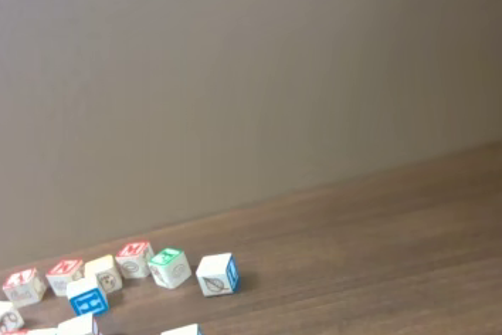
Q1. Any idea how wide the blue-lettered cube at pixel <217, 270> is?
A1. ~0.038 m

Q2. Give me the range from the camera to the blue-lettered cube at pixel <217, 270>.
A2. ~0.444 m

